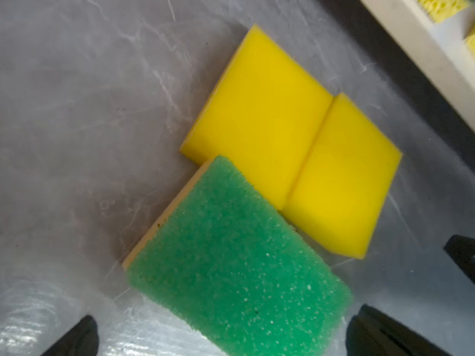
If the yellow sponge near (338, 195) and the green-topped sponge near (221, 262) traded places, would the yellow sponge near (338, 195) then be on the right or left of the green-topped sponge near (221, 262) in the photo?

Left.

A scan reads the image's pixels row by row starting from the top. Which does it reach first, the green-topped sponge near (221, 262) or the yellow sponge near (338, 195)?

The yellow sponge.

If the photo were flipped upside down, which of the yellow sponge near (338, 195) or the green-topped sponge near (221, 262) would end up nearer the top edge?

The green-topped sponge.

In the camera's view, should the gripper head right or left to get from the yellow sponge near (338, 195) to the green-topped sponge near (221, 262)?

Left.

